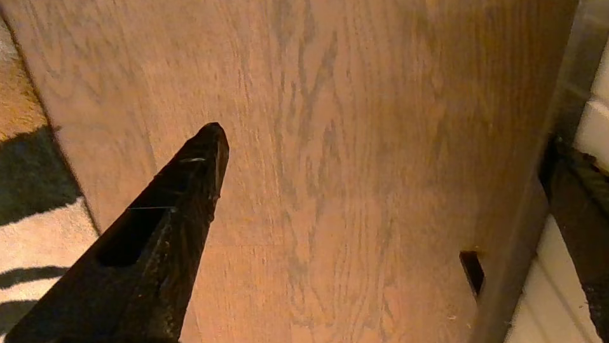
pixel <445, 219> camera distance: 46.6 cm
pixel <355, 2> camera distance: 34.4 cm
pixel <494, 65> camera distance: 36.5 cm
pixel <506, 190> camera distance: 44.1 cm
